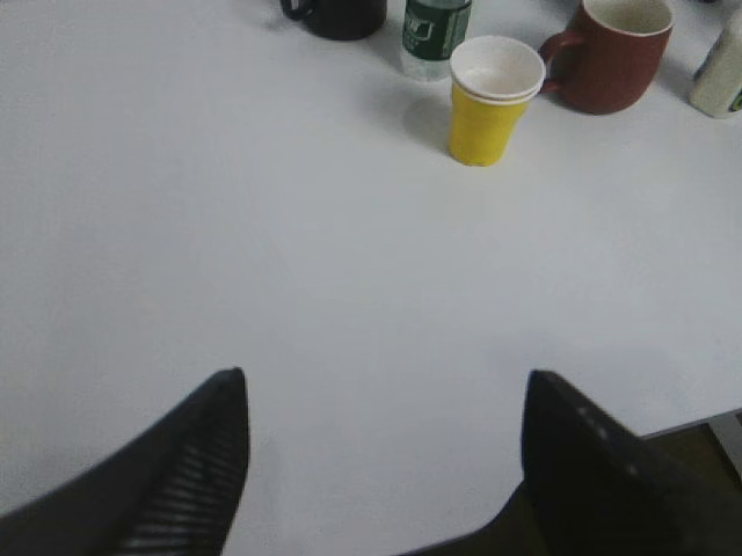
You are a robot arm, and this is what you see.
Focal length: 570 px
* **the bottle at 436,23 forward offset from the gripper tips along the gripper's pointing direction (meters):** 0.44
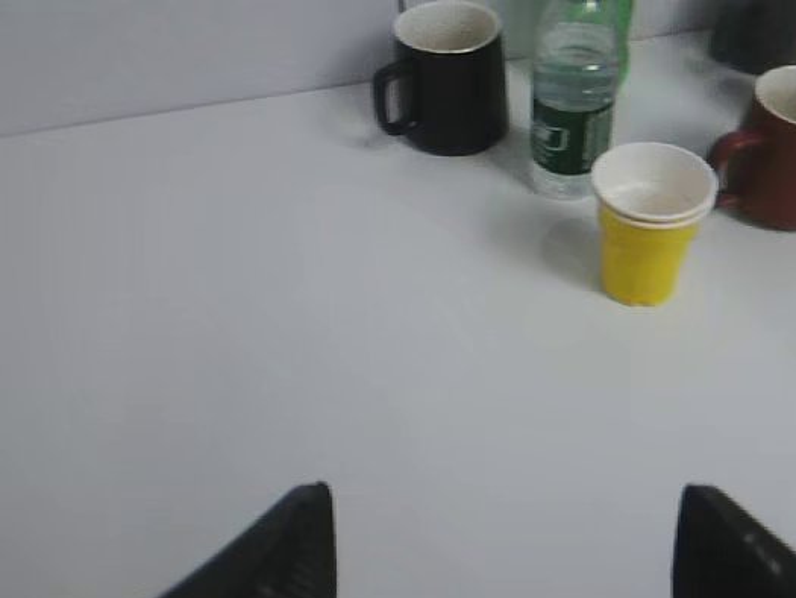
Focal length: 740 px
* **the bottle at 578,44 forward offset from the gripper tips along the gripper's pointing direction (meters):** 0.41
